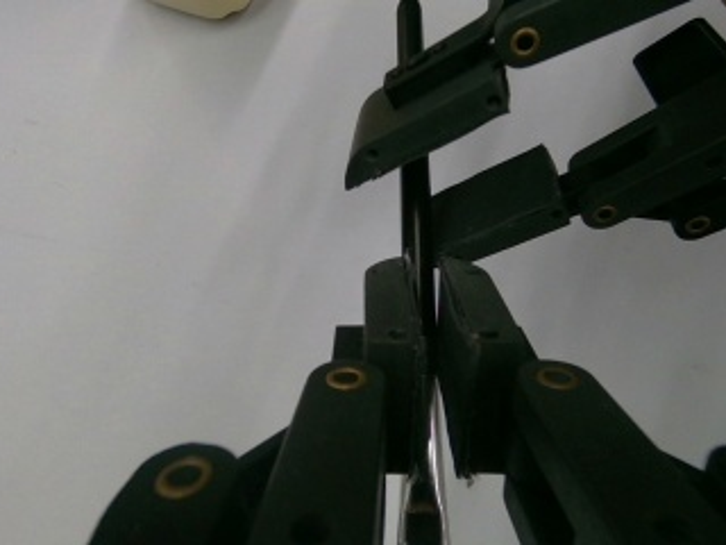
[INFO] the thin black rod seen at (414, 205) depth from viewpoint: 0.099m
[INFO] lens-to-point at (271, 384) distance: 0.213m
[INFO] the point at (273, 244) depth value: 0.228m
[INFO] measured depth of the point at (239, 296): 0.224m
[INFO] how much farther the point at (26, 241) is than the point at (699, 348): 0.057m
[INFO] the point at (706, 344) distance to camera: 0.191m
